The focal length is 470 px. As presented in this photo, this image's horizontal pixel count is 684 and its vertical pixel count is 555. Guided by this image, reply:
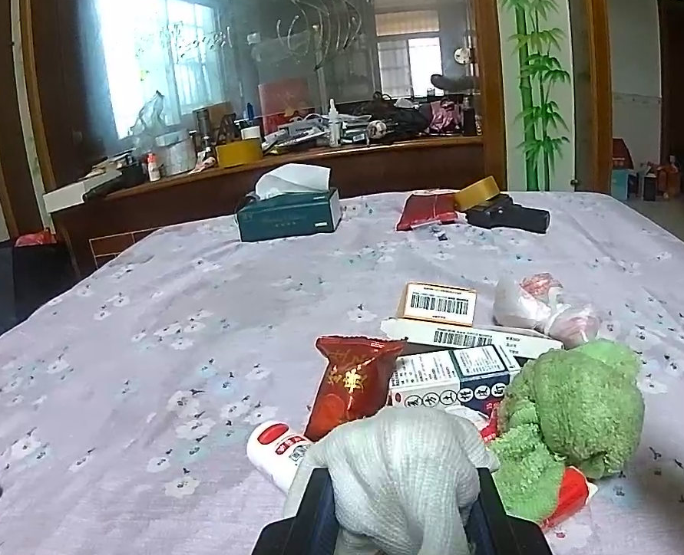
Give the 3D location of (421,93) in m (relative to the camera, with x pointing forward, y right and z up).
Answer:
(1.120, 0.186, 0.470)

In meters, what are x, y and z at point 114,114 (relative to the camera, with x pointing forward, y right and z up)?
(1.325, -0.730, 0.542)

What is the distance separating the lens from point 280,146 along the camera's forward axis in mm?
1095

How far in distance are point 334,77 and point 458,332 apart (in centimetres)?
102.3

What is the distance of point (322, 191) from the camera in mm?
703

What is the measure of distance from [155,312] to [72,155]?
3.628 feet

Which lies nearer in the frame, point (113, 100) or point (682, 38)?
point (113, 100)

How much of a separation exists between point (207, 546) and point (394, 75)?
1.13 metres

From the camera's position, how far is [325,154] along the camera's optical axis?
3.329 feet

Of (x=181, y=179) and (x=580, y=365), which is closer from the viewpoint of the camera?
(x=580, y=365)

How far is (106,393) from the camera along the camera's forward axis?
0.36 meters

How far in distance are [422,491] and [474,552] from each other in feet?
0.06

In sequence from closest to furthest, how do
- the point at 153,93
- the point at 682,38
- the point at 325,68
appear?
1. the point at 325,68
2. the point at 153,93
3. the point at 682,38

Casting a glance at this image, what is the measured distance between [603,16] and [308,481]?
1126 millimetres

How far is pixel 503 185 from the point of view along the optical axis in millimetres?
1024

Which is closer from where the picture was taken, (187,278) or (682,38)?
(187,278)

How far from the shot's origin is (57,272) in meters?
1.23

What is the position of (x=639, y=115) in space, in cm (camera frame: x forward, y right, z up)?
(372.2, 276.3, 171.0)

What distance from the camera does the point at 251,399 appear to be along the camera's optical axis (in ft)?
1.06

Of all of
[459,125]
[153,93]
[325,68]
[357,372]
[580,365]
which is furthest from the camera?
[153,93]

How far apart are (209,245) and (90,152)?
94.8 cm

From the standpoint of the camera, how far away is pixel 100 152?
1.37 metres

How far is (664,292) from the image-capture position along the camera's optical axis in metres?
0.38
